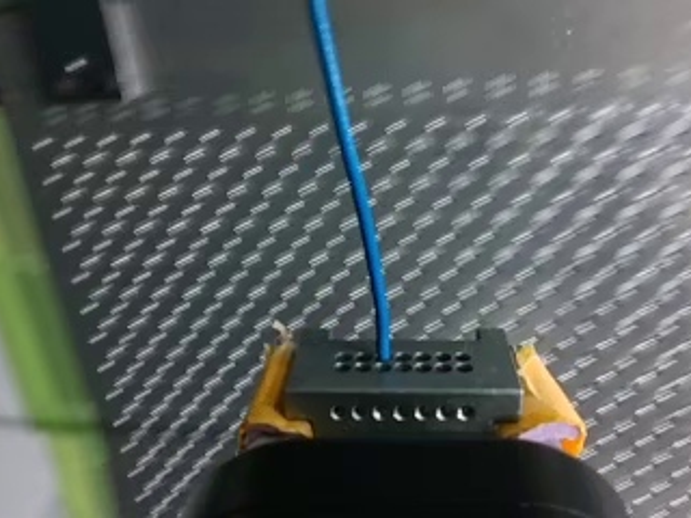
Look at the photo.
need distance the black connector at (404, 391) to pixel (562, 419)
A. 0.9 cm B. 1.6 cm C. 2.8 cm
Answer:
C. 2.8 cm
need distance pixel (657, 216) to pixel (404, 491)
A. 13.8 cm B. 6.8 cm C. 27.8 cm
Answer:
C. 27.8 cm
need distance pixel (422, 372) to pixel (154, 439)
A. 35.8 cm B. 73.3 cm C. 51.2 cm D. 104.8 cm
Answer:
A. 35.8 cm
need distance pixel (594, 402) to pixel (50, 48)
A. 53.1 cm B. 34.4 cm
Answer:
B. 34.4 cm
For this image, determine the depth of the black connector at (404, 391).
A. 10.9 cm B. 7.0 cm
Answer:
A. 10.9 cm
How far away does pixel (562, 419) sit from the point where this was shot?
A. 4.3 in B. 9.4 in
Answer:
A. 4.3 in
